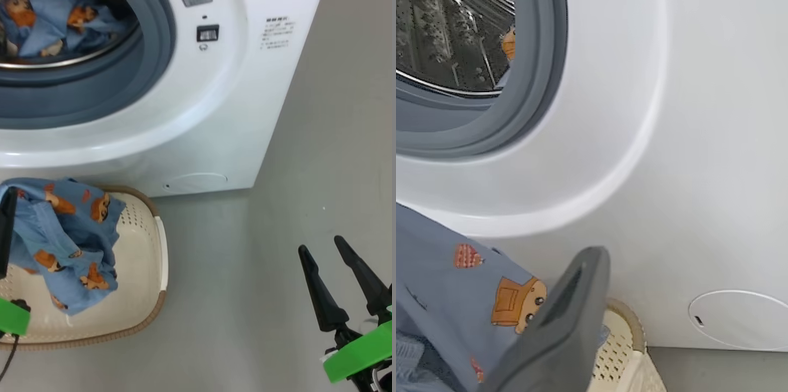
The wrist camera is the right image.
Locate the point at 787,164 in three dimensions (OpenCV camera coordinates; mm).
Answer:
(119, -20, 283)

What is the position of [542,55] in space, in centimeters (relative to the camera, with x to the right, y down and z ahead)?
(-2.9, -8.9, 31.6)

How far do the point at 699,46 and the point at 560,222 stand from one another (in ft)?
0.68

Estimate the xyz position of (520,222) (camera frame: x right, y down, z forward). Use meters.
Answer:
(-0.059, 0.022, 0.447)

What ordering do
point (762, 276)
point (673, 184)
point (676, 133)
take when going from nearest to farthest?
point (676, 133)
point (673, 184)
point (762, 276)

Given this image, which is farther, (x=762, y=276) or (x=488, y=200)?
(x=488, y=200)

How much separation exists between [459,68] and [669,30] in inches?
15.15

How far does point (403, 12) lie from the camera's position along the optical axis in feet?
2.09

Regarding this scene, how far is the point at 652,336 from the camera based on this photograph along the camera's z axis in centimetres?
50.6

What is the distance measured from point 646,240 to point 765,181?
11.8cm

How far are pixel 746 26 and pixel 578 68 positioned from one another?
12.0 centimetres

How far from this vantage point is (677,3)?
0.24 m

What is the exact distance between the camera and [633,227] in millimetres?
382

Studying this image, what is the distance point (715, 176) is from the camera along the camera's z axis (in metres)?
0.31

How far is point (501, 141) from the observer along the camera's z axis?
1.278 ft

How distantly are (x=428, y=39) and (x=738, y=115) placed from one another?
48.3cm

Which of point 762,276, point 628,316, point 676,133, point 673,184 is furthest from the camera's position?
point 628,316

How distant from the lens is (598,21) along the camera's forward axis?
0.935 feet

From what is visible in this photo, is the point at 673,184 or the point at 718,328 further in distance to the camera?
the point at 718,328

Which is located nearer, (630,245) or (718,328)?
(630,245)

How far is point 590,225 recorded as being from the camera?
397mm

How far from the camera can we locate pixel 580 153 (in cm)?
36.8

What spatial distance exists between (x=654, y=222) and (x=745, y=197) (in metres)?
0.08
